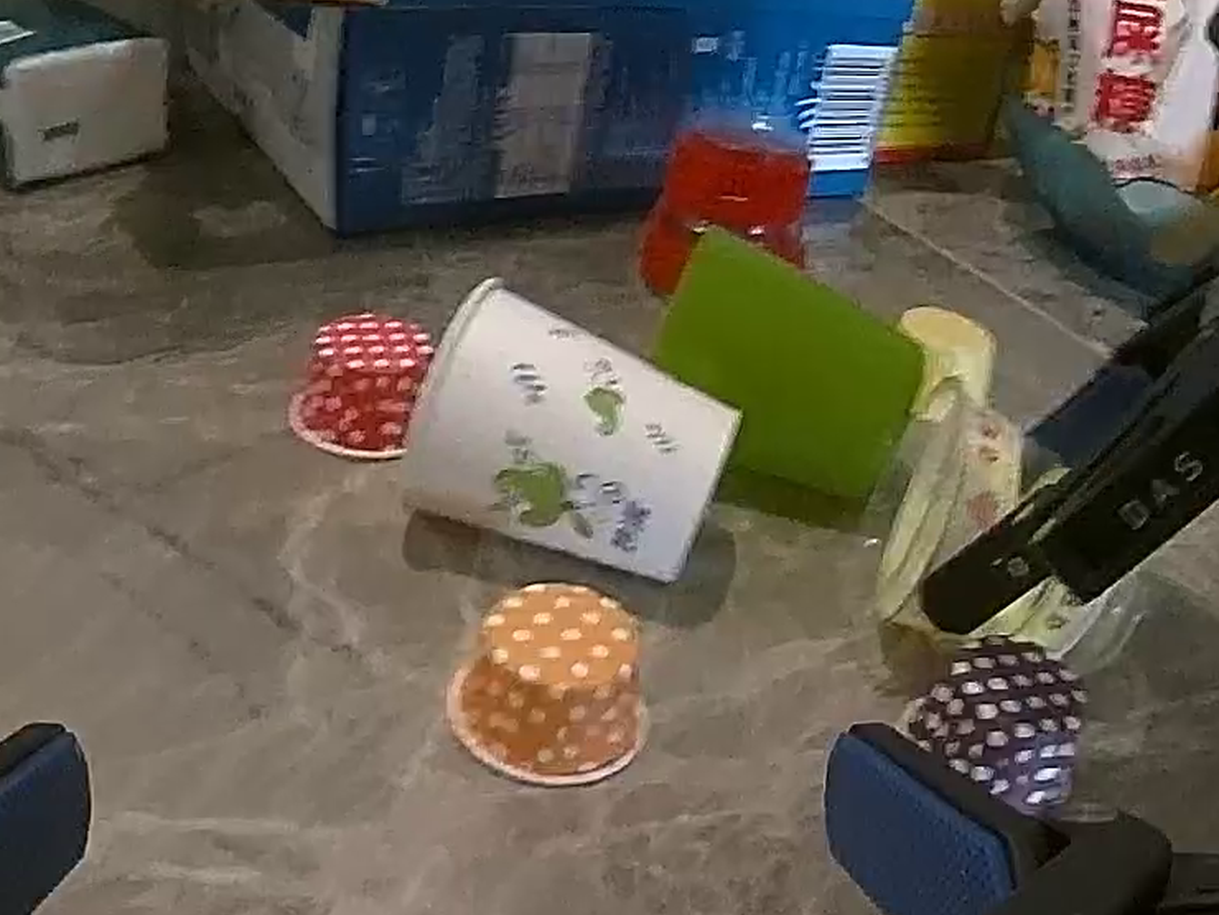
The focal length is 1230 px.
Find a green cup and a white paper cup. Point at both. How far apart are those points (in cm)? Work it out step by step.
Green cup: at (816, 378), depth ≈ 36.8 cm
White paper cup: at (551, 437), depth ≈ 32.5 cm
Offset across the image ≈ 8.8 cm
Depth offset = 36.8 - 32.5 = 4.3 cm
Distance = √(offset across the image² + depth offset²) = √(8.8² + 4.3²) = 9.8 cm
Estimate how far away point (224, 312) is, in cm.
46.2
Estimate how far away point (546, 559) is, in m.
0.36
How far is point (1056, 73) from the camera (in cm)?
55.9
